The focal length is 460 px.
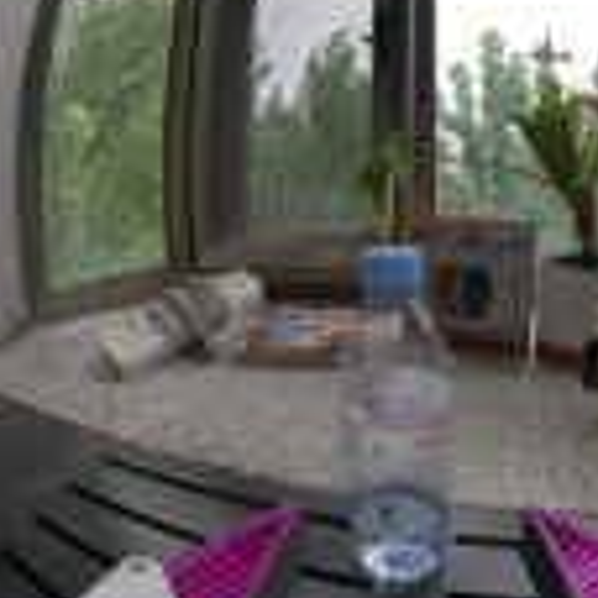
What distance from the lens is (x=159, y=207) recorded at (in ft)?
3.957

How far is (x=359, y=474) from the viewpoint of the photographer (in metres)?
0.250

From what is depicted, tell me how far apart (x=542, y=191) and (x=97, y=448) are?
959 mm

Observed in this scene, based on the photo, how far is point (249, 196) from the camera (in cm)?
112.9

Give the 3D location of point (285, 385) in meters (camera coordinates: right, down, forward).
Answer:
(-0.020, 0.114, 0.607)

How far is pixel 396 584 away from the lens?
0.847 ft

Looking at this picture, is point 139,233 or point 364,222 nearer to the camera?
point 364,222

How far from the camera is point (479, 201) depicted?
3.138 feet

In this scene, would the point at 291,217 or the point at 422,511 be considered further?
the point at 291,217

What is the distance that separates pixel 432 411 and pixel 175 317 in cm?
56.5

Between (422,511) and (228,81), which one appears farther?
(228,81)

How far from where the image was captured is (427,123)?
941 mm

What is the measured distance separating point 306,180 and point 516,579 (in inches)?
37.40

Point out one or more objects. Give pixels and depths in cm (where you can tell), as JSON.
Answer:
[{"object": "rolled packet", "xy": [186, 317], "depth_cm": 72.4}, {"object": "clear plastic water bottle", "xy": [401, 427]}, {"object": "potted plant", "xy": [595, 186]}, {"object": "windowsill", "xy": [144, 406], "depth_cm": 57.2}]

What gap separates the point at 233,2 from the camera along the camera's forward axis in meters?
1.039

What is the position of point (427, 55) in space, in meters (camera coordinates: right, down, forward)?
(0.254, -0.557, 0.903)

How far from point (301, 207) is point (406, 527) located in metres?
0.908

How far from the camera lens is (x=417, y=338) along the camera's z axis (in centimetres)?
23.2
